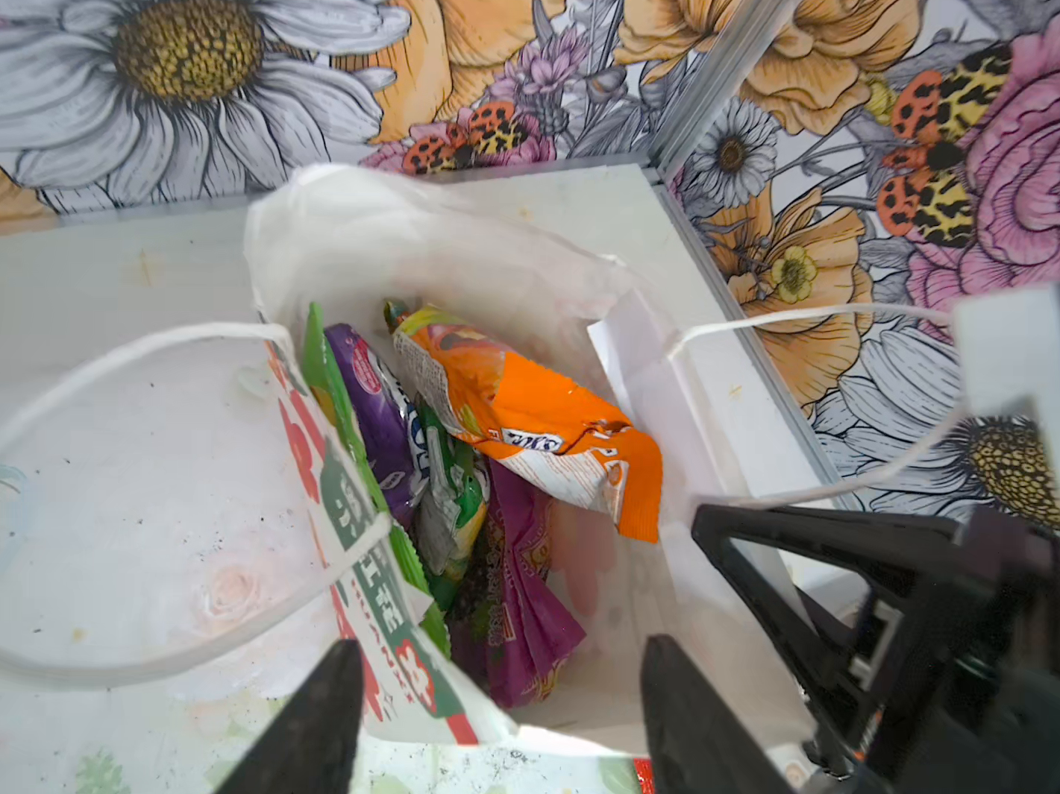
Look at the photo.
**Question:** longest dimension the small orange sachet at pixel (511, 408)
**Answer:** Roughly 0.149 metres.

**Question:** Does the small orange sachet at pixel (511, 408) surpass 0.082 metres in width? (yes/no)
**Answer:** No.

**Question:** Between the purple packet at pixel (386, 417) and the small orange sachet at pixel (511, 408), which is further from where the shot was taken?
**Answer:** The purple packet.

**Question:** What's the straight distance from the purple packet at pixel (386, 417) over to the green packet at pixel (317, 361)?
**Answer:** Roughly 0.054 metres.

